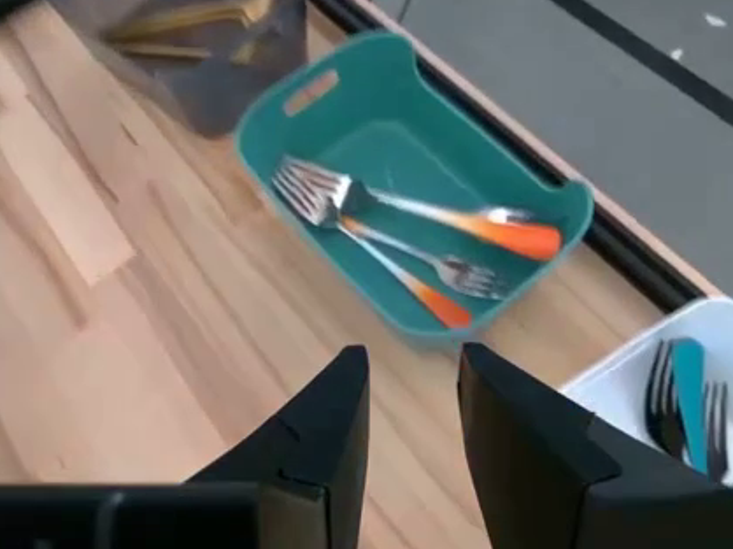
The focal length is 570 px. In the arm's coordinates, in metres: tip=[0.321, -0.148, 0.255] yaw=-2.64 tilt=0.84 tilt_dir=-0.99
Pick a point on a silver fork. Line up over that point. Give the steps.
Silver fork: pixel (309, 202)
Where the gripper would land: (422, 497)
Gap right in the picture ≈ -0.073 m
Gap up in the picture ≈ 0.200 m
Picture right, in the arm's axes = (cos(yaw), sin(yaw)) = (cos(-2.64), sin(-2.64)) = (-0.877, -0.481)
Picture up, in the arm's axes = (-sin(yaw), cos(yaw)) = (0.481, -0.877)
Move = gap right * picture right + gap up * picture up = -0.073 * (-0.877, -0.481) + 0.200 * (0.481, -0.877) = (0.160, -0.140) m
Target = tip + move = (0.321, -0.148) + (0.160, -0.140) = (0.481, -0.288) m
Distance to move = sqrt(0.160^2 + (-0.140)^2) = 0.213 m
Lined up already (within 0.02 m)? 0.213 >= 0.02, so no
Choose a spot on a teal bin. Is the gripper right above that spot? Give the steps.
Teal bin: pixel (353, 116)
Where the gripper would land: (422, 497)
Gap right in the picture ≈ -0.040 m
Gap up in the picture ≈ 0.270 m
Picture right, in the arm's axes = (cos(yaw), sin(yaw)) = (cos(-2.64), sin(-2.64)) = (-0.877, -0.481)
Picture up, in the arm's axes = (-sin(yaw), cos(yaw)) = (0.481, -0.877)
Move = gap right * picture right + gap up * picture up = -0.040 * (-0.877, -0.481) + 0.270 * (0.481, -0.877) = (0.165, -0.218) m
Target = tip + move = (0.321, -0.148) + (0.165, -0.218) = (0.486, -0.366) m
Distance to move = sqrt(0.165^2 + (-0.218)^2) = 0.273 m
Lined up (within 0.02 m)? 0.273 >= 0.02, so no
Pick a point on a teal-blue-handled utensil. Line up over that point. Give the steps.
Teal-blue-handled utensil: pixel (688, 353)
Where the gripper would land: (422, 497)
Gap right in the picture ≈ 0.158 m
Gap up in the picture ≈ 0.073 m
Picture right, in the arm's axes = (cos(yaw), sin(yaw)) = (cos(-2.64), sin(-2.64)) = (-0.877, -0.481)
Picture up, in the arm's axes = (-sin(yaw), cos(yaw)) = (0.481, -0.877)
Move = gap right * picture right + gap up * picture up = 0.158 * (-0.877, -0.481) + 0.073 * (0.481, -0.877) = (-0.103, -0.140) m
Target = tip + move = (0.321, -0.148) + (-0.103, -0.140) = (0.218, -0.288) m
Distance to move = sqrt((-0.103)^2 + (-0.140)^2) = 0.174 m
Lined up already (within 0.02 m)? 0.174 >= 0.02, so no
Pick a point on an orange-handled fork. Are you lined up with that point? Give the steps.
Orange-handled fork: pixel (532, 239)
Where the gripper would land: (422, 497)
Gap right in the picture ≈ 0.075 m
Gap up in the picture ≈ 0.145 m
Picture right, in the arm's axes = (cos(yaw), sin(yaw)) = (cos(-2.64), sin(-2.64)) = (-0.877, -0.481)
Picture up, in the arm's axes = (-sin(yaw), cos(yaw)) = (0.481, -0.877)
Move = gap right * picture right + gap up * picture up = 0.075 * (-0.877, -0.481) + 0.145 * (0.481, -0.877) = (0.004, -0.163) m
Target = tip + move = (0.321, -0.148) + (0.004, -0.163) = (0.325, -0.311) m
Distance to move = sqrt(0.004^2 + (-0.163)^2) = 0.163 m
Lined up (within 0.02 m)? 0.163 >= 0.02, so no
